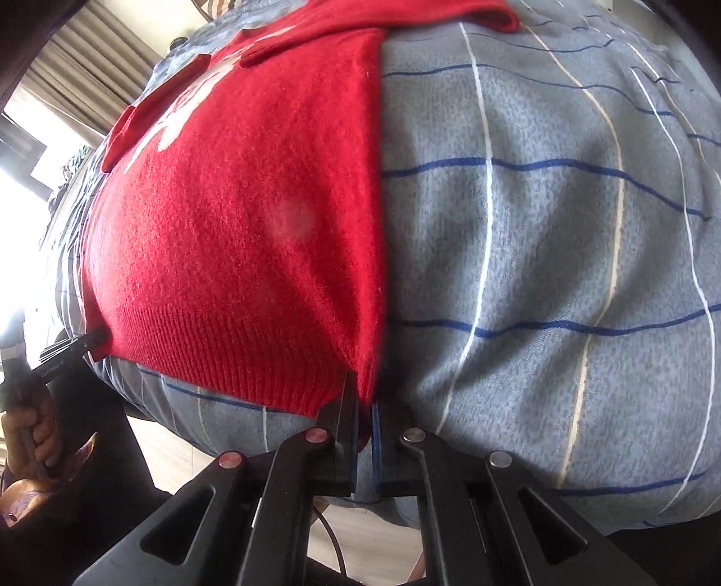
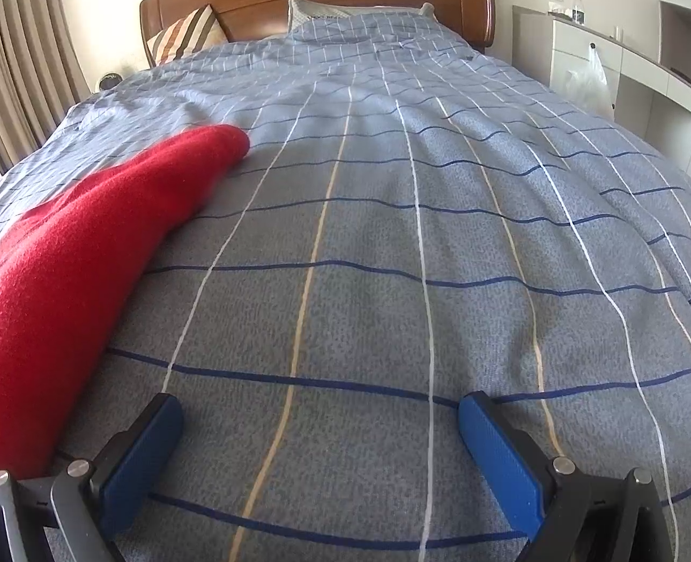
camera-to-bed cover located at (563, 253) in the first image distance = 62 mm.
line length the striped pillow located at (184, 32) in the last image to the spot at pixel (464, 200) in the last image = 1756 mm.
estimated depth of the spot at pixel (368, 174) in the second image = 201 mm.
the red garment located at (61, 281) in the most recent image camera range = 92 mm.
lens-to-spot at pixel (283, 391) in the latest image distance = 102 mm.
